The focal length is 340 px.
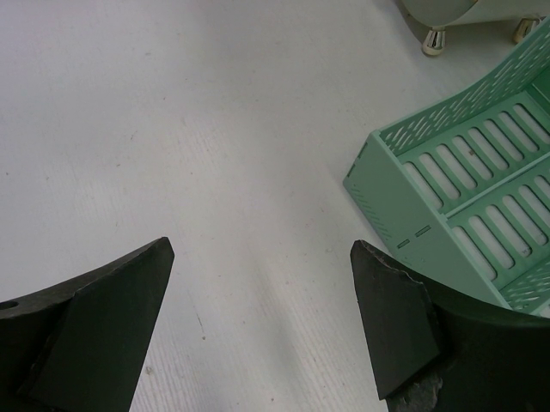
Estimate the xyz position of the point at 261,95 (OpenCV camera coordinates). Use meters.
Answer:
(-0.015, -0.127, 0.370)

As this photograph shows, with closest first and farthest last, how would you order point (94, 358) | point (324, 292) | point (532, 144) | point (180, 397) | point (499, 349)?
point (499, 349)
point (94, 358)
point (180, 397)
point (324, 292)
point (532, 144)

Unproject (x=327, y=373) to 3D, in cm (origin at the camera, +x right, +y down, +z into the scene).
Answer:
(4.3, 13.3, 27.3)

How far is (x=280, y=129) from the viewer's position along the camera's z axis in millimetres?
355

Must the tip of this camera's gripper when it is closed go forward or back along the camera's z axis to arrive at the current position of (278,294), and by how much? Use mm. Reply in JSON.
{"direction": "forward", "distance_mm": 144}

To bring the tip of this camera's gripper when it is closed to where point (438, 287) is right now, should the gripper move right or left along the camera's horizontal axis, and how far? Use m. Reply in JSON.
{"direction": "right", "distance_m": 0.052}

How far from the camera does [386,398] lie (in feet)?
0.350

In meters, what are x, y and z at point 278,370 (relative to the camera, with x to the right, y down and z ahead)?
(0.002, 0.129, 0.271)

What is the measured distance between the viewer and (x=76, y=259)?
0.293 m

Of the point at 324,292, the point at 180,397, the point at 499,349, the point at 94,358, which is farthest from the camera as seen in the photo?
the point at 324,292

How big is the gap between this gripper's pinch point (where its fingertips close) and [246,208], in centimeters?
17.3

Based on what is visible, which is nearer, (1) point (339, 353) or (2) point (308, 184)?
(1) point (339, 353)

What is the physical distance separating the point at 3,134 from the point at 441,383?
419 mm

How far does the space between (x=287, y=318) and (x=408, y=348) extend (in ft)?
0.677

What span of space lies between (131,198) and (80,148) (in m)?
0.078

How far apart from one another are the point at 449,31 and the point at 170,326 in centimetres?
47.2

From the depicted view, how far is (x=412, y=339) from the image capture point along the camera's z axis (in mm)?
87

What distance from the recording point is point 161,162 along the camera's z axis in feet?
1.089

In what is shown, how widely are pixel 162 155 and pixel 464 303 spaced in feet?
1.013

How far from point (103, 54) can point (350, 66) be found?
28.3 cm

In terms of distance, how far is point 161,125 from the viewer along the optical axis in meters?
0.348

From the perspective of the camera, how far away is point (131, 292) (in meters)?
0.110

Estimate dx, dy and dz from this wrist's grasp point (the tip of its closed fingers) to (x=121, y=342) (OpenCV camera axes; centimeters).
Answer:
(-4.1, 2.4, -4.6)

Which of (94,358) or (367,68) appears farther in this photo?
(367,68)

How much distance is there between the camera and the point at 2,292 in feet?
0.916

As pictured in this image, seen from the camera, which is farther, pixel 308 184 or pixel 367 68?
pixel 367 68

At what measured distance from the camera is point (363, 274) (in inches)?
5.26
